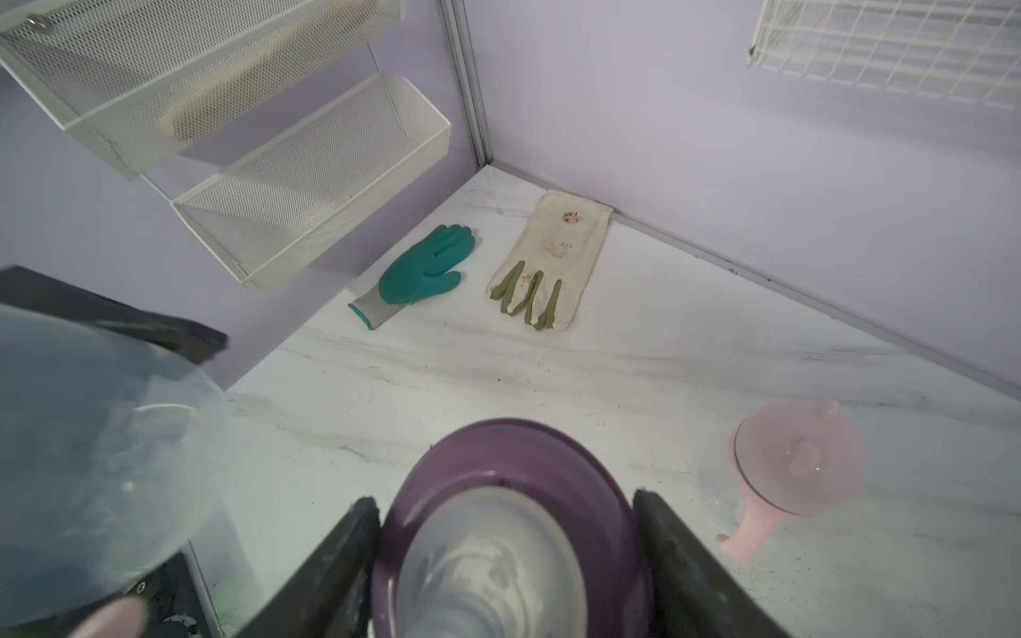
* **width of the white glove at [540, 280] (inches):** 5.2
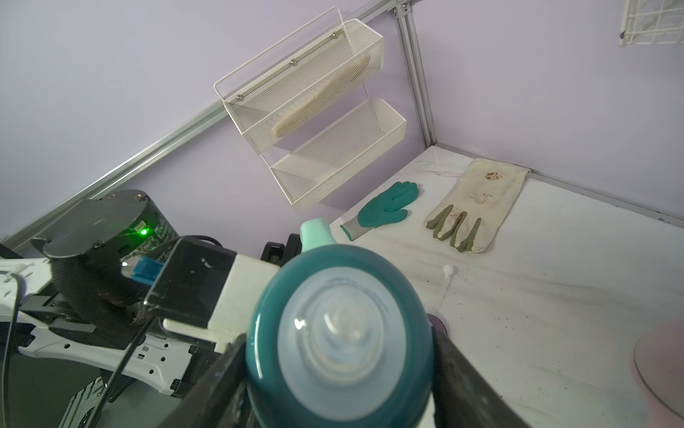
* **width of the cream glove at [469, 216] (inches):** 5.2
